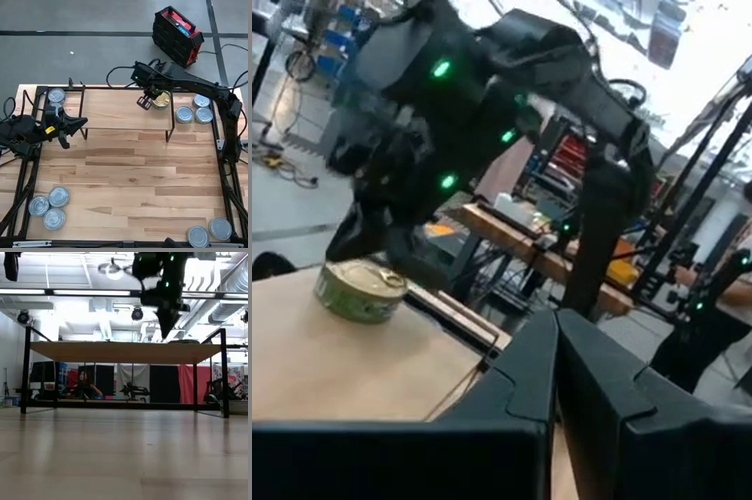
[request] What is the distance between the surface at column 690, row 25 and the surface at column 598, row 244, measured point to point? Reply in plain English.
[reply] It comes to 463.0 centimetres.
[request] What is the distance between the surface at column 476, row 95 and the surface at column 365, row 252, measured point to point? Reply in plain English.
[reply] It comes to 16.9 centimetres.
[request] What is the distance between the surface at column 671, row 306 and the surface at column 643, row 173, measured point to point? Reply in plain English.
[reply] It comes to 164.4 centimetres.
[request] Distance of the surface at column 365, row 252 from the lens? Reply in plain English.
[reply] 38.8 centimetres.
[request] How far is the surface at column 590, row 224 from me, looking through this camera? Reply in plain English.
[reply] It's 58.0 centimetres away.
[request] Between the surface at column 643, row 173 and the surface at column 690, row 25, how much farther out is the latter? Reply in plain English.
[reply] Estimated 379.6 centimetres.
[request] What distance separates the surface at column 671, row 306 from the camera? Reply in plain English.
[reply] 199.4 centimetres or so.
